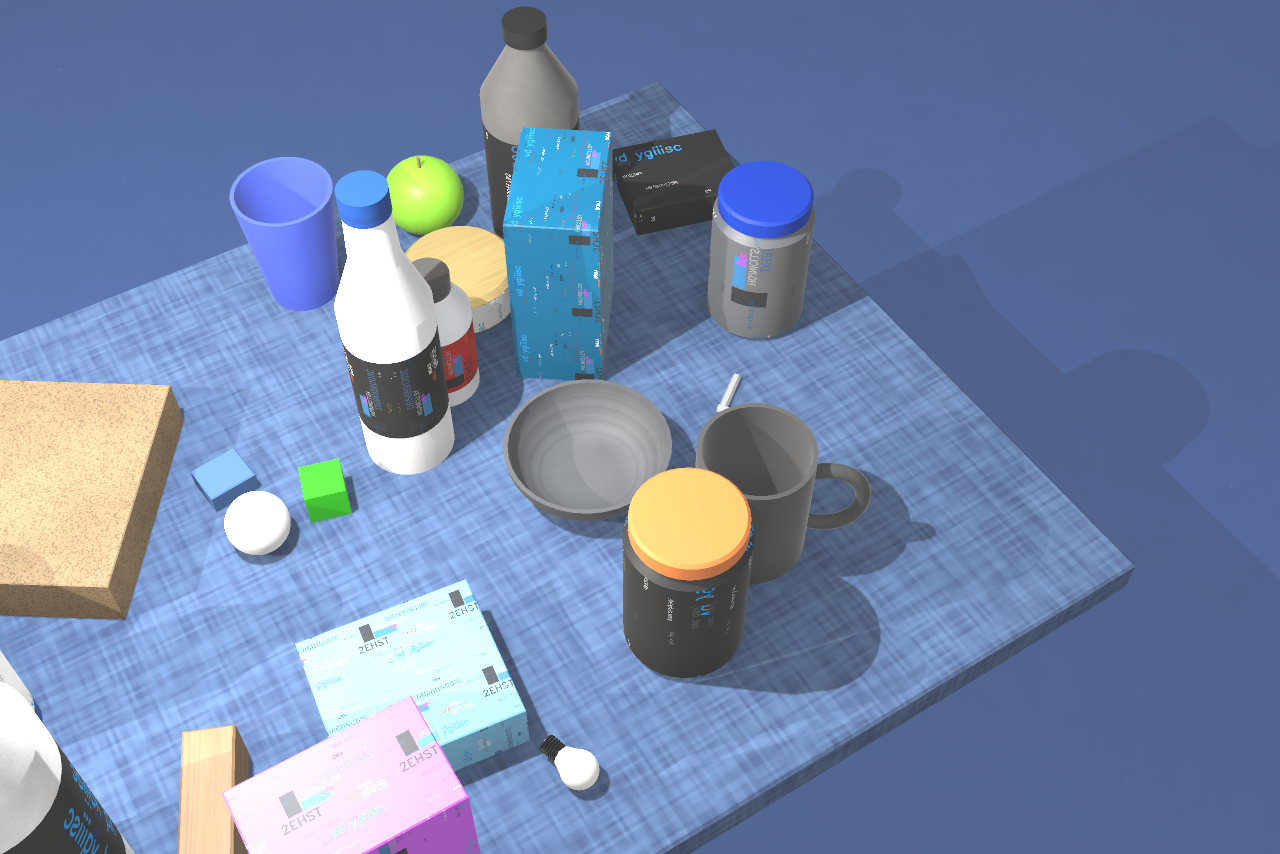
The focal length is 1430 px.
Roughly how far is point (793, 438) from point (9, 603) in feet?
1.625

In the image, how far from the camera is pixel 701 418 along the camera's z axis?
0.999m

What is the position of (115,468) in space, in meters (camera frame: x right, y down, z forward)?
(-0.336, 0.027, 0.920)

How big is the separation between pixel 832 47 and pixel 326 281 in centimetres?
139.7

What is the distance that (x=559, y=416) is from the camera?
98.0 centimetres

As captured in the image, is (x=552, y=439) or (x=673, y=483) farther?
(x=552, y=439)

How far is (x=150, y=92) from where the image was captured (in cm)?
216.5

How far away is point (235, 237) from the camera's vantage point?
1975 mm

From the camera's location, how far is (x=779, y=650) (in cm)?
88.6

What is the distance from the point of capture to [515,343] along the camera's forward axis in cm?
99.1

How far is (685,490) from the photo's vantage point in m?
0.807

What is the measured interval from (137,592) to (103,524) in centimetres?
4.9

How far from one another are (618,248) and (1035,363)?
91.2 centimetres

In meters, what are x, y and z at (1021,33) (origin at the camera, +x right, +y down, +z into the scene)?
(0.604, -0.622, 2.268)

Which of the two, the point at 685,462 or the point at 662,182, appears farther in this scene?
the point at 662,182

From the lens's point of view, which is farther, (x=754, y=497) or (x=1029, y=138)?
(x=1029, y=138)

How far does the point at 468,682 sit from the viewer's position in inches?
32.59
